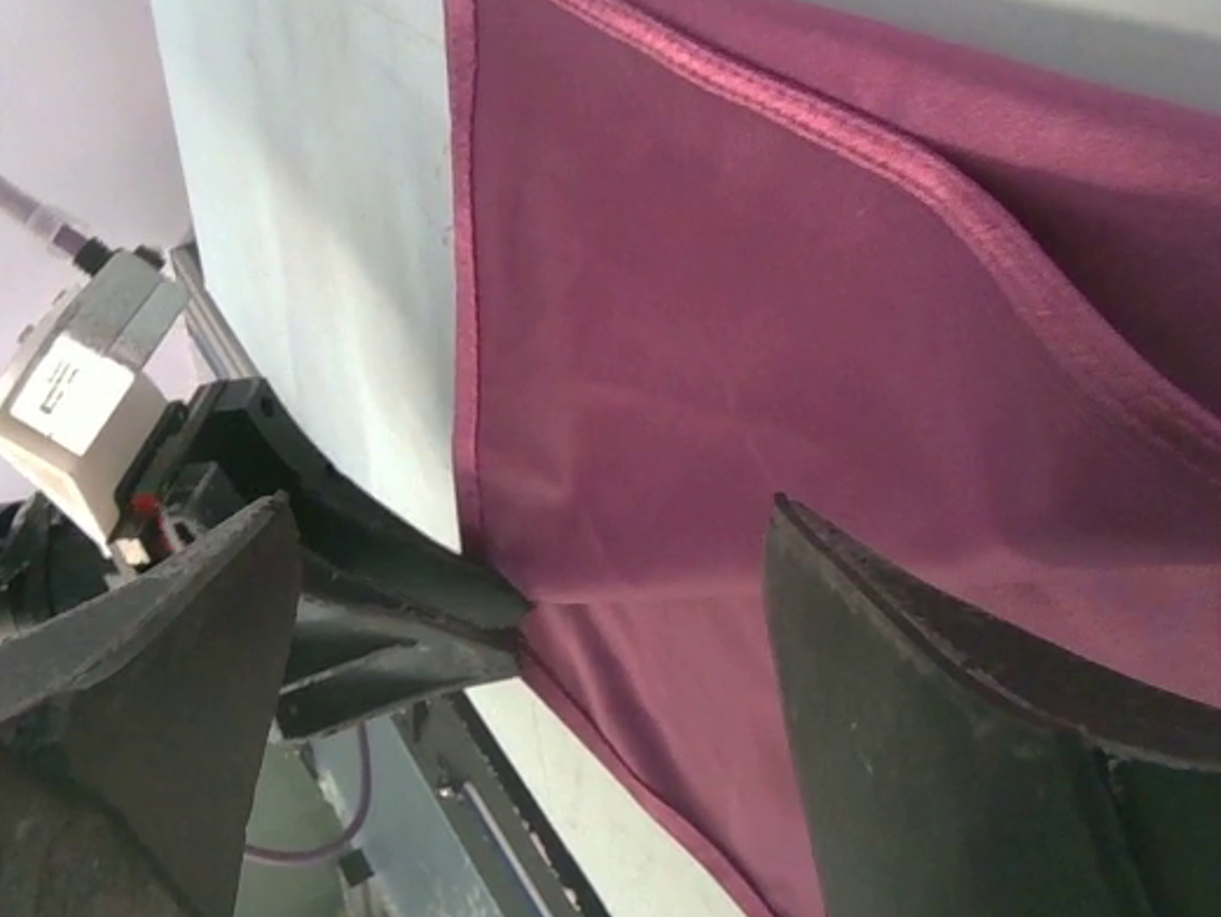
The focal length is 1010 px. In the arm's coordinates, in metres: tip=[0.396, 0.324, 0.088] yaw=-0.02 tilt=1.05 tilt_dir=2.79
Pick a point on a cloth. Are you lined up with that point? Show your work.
Cloth: at (892, 279)
Spot straight below the gripper: (860, 377)
Error right in the image ≈ 0.002 m
Error up in the image ≈ 0.021 m
Image right, in the arm's axes = (cos(yaw), sin(yaw)) = (cos(-0.02), sin(-0.02)) = (1.000, -0.020)
Image up, in the arm's axes = (-sin(yaw), cos(yaw)) = (0.020, 1.000)
Move = error right · image right + error up · image up = 0.002 · (1.000, -0.020) + 0.021 · (0.020, 1.000) = (0.002, 0.021) m
New position = tip + move = (0.396, 0.324) + (0.002, 0.021) = (0.398, 0.345) m
Distance to move = √(0.002² + 0.021²) = 0.021 m
Lined up (within 0.02 m)? 0.021 ≥ 0.02, so no
